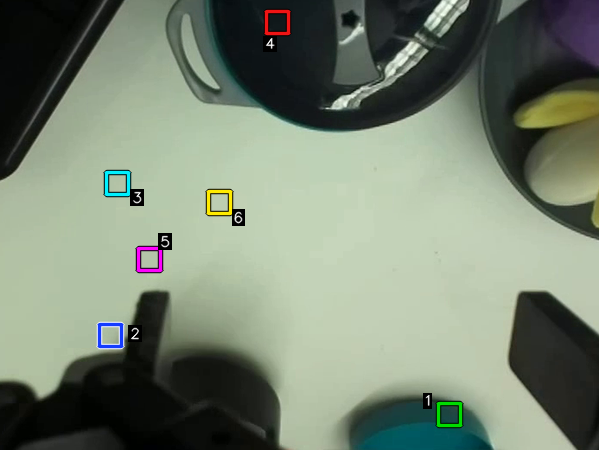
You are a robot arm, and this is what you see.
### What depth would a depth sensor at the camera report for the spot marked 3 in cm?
40.6 centimeters

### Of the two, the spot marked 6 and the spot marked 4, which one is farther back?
the spot marked 6

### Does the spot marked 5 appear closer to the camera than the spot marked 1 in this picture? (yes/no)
yes

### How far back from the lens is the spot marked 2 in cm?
48.9 centimeters

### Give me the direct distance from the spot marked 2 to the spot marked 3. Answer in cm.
14.5 centimeters

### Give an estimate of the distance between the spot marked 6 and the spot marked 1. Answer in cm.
26.3 centimeters

